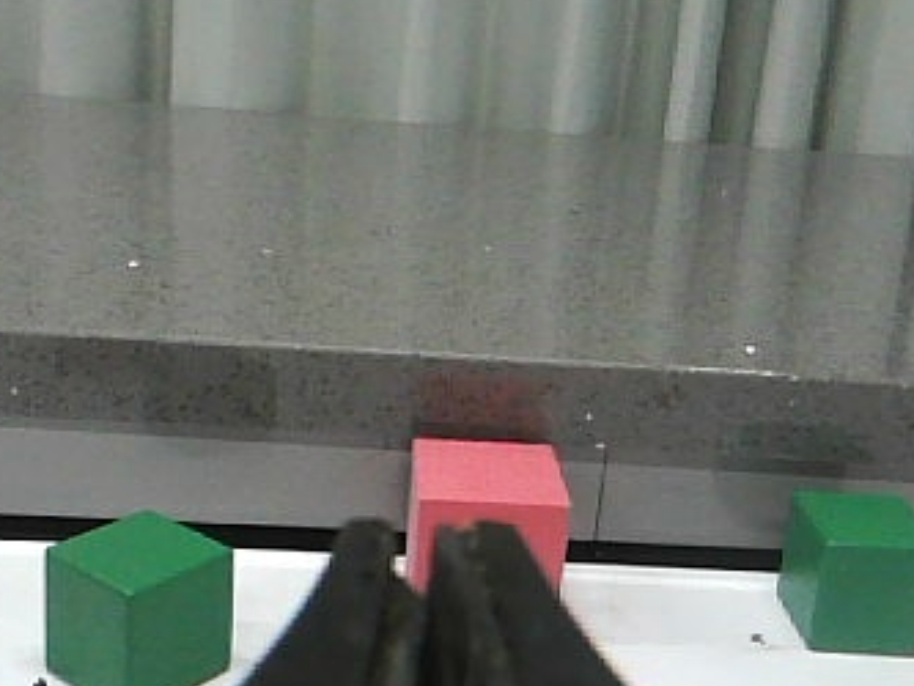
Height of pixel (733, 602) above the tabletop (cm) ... 0
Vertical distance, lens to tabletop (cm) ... 27
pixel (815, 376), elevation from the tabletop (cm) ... 9
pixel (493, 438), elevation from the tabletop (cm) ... 6
